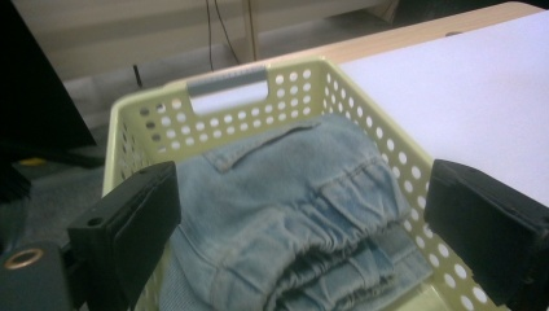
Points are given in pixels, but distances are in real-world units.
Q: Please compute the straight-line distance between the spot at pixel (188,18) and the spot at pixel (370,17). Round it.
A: 58 in or so.
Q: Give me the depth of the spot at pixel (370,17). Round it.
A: Looks like 83 in.
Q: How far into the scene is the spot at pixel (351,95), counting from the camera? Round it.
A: Somewhere near 10 in.
